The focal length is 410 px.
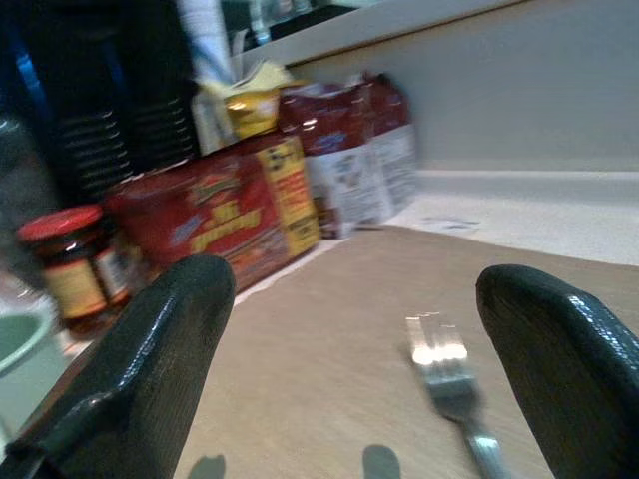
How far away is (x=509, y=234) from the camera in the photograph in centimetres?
38.9

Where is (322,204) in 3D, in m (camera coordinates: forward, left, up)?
(0.449, 0.001, 0.040)

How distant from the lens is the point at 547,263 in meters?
0.325

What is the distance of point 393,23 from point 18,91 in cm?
39.7

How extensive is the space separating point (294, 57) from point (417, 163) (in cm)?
23.2

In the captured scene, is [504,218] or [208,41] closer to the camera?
[504,218]

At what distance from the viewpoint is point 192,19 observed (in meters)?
0.549

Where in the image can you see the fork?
(449, 384)

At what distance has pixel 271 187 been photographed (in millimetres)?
391

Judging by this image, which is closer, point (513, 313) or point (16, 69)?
point (513, 313)

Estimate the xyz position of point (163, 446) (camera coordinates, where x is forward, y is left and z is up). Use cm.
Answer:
(6.6, 2.6, -3.4)

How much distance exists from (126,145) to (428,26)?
0.374 metres

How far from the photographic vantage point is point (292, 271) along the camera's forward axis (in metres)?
0.401

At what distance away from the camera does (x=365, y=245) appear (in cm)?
42.4

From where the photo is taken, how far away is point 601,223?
0.374m

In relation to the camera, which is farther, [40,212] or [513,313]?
[40,212]

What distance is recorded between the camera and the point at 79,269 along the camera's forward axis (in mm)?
332

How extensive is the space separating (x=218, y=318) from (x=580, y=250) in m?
0.341
